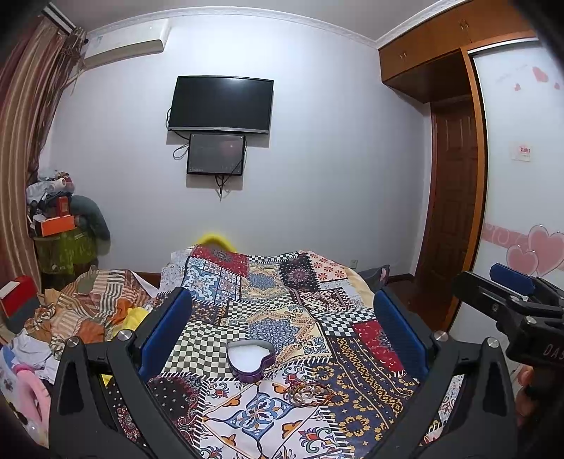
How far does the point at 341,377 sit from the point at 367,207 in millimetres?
1721

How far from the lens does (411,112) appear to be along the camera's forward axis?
175.3 centimetres

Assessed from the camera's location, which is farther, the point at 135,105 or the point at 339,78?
the point at 339,78

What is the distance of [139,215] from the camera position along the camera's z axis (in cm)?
138.4

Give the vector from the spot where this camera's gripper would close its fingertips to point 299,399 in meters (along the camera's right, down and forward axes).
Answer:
(0.026, 0.235, 0.132)

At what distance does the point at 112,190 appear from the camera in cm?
127.9

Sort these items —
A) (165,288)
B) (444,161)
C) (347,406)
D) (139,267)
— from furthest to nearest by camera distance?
(444,161) > (139,267) > (165,288) > (347,406)

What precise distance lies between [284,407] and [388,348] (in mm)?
277

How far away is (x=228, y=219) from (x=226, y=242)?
7.16 inches

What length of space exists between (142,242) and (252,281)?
114.2 cm

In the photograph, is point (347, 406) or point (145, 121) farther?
point (145, 121)

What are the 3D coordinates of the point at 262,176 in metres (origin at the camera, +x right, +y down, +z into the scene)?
(-0.151, -0.375, 1.559)

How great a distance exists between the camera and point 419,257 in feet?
6.615

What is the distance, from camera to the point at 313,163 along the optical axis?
162.7 cm

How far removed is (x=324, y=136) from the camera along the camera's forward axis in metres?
1.599

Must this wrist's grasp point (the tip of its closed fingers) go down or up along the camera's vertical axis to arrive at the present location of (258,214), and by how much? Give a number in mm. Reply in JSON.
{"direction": "up", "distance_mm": 132}

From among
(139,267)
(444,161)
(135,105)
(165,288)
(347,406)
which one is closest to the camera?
(347,406)

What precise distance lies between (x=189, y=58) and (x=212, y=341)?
6.094ft

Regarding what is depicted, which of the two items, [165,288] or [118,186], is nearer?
[165,288]

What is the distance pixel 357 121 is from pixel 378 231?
40.66 inches

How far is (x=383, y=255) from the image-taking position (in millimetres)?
2004

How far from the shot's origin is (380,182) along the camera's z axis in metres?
1.812

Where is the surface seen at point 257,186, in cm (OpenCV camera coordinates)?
(-18.5, -30.3, 156.7)

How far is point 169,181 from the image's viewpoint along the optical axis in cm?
139.8

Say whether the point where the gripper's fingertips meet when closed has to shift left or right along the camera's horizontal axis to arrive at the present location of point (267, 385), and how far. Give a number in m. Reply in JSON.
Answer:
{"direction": "left", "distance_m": 0.026}

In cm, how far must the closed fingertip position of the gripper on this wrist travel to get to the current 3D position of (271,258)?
89.8

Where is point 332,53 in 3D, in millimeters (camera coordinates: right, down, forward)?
(446, -1554, 1438)
